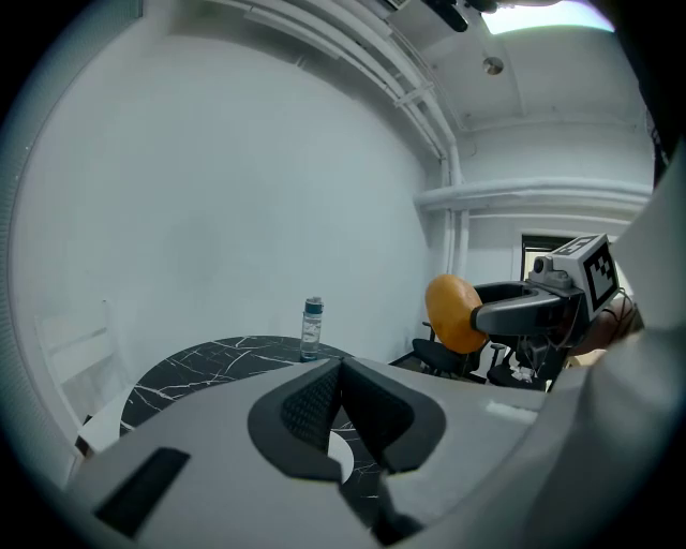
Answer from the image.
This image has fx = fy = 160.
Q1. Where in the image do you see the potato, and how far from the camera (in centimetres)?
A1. (455, 313), 13.9 centimetres

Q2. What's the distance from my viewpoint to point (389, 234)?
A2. ~144.5 centimetres.

